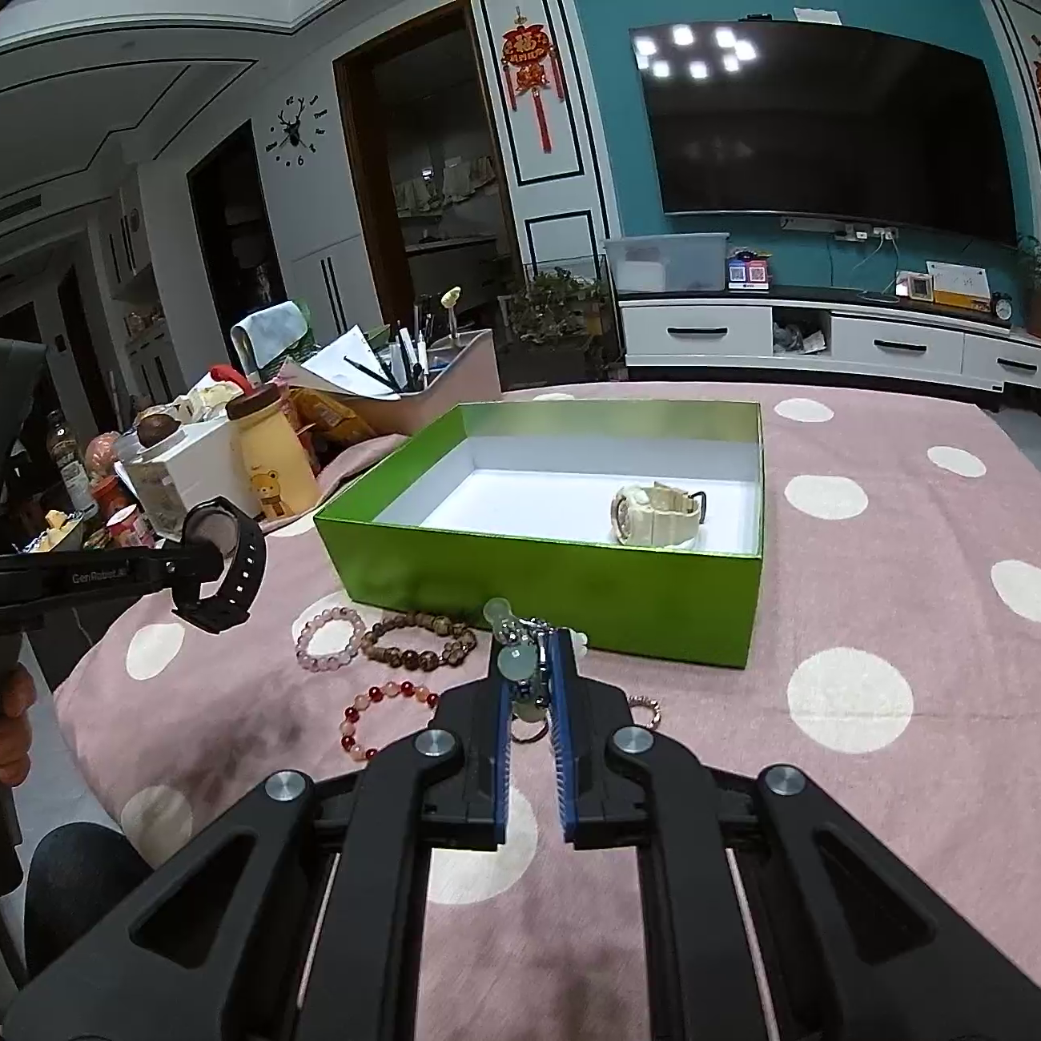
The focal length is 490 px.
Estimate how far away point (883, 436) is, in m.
0.423
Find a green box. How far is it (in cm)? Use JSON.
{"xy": [395, 540], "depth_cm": 28.4}
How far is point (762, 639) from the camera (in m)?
0.251
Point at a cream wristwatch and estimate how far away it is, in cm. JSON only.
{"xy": [658, 515], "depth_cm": 31.3}
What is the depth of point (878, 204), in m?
1.336
